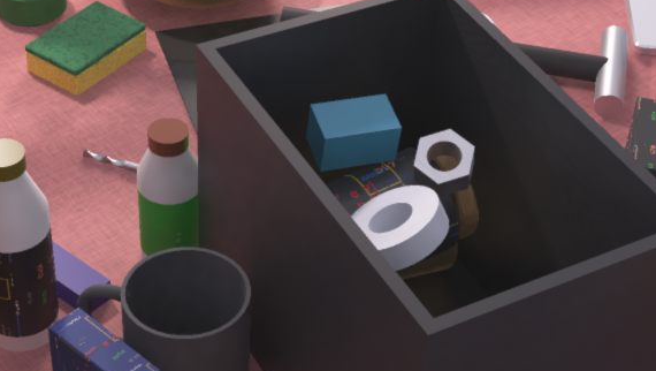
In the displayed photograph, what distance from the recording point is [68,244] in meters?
1.173

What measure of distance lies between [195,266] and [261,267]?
6.3 cm

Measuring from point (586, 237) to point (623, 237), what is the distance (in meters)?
0.043

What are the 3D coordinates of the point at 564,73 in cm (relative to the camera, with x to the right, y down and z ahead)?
(21.8, -10.3, 135.6)

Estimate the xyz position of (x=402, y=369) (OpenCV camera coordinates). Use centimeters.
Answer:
(4.3, 10.6, 85.6)

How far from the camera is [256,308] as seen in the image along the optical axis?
1052mm

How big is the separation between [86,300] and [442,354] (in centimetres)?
31.2

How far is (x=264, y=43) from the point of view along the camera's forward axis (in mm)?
1022

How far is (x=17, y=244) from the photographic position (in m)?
1.018

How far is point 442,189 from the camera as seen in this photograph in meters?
1.018

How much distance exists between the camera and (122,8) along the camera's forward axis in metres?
1.422

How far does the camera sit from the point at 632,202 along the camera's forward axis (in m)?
0.936

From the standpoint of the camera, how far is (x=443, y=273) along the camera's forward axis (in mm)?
1161

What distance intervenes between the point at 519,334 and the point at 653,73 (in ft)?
1.952

